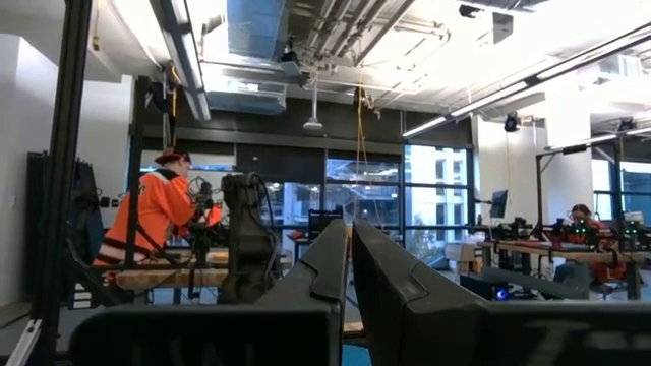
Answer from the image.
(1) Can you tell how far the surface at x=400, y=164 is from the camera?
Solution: 524.9 centimeters
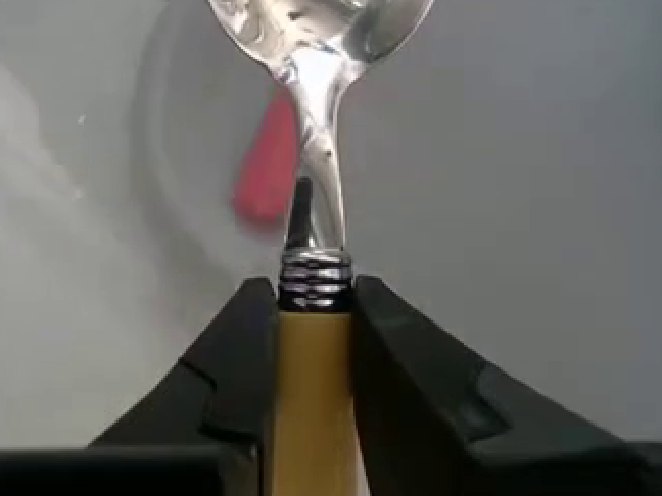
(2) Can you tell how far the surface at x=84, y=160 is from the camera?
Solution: 22.6 centimeters
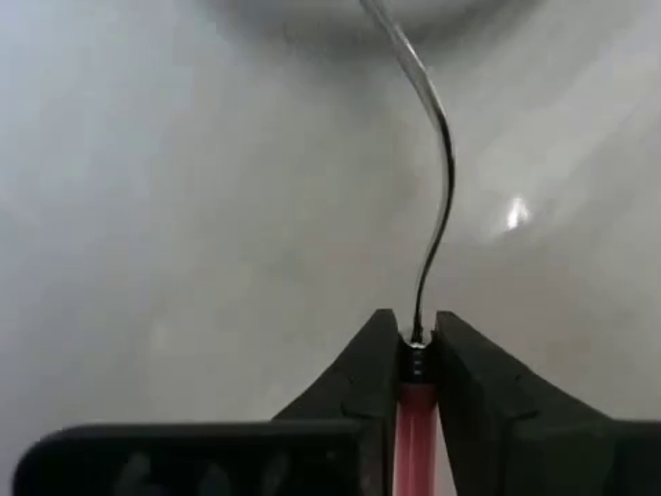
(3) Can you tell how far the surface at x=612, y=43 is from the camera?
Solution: 12.4 centimeters
